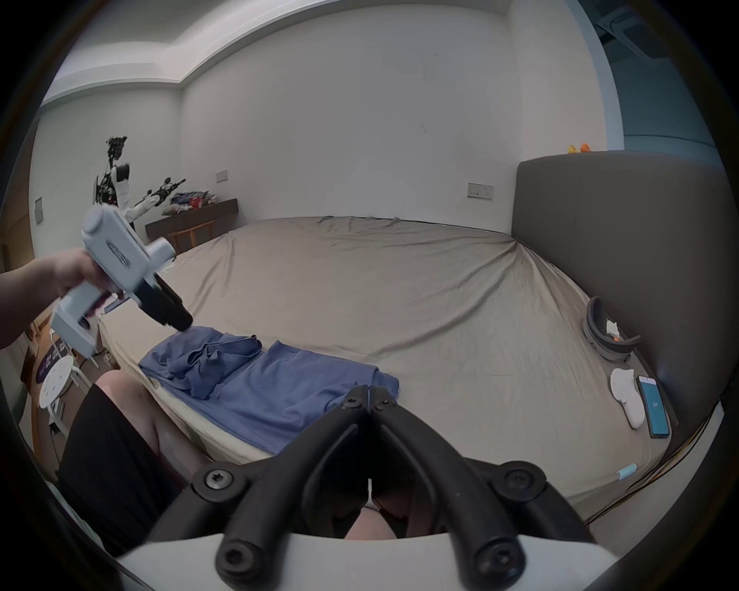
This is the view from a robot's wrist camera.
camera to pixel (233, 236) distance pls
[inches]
46.5 inches.
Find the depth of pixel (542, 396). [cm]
24.2 centimetres.
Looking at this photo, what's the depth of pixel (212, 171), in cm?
153.2 centimetres.
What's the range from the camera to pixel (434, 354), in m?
0.346 metres.
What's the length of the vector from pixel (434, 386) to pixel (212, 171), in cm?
243.9 centimetres.
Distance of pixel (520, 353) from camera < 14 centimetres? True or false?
False.
